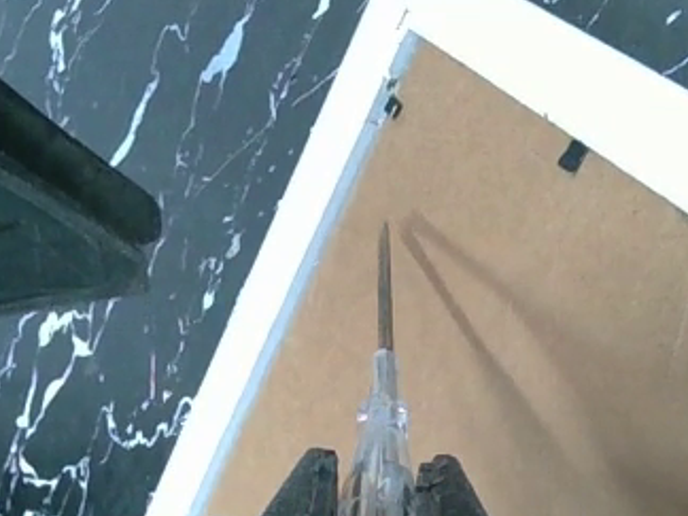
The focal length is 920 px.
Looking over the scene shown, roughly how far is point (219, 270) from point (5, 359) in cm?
18.9

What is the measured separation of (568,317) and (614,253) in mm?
16

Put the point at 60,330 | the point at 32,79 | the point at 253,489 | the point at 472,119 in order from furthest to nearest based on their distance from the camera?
the point at 32,79
the point at 60,330
the point at 253,489
the point at 472,119

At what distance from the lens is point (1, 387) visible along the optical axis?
45.7 centimetres

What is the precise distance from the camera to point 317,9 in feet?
0.963

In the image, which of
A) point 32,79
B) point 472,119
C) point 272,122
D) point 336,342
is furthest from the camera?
point 32,79

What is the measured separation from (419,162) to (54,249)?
9.4cm

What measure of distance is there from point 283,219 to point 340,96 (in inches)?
1.45

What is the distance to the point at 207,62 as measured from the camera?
1.117 feet

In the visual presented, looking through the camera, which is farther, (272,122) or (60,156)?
(272,122)

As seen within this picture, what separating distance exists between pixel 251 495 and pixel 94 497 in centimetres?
14.1

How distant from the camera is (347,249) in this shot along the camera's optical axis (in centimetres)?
23.7

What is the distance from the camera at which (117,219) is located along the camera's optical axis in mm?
269

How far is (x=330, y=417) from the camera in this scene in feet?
0.768

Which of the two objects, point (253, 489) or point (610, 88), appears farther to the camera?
point (253, 489)

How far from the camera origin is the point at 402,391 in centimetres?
21.4

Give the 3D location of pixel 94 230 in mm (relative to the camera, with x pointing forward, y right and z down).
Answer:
(239, -62, -6)

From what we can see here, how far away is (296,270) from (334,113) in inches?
1.64

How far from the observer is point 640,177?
0.170m

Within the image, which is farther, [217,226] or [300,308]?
[217,226]

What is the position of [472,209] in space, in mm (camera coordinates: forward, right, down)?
(206, 29, -11)

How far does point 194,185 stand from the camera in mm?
338

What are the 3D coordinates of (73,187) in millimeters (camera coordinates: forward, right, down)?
(265, -74, -19)
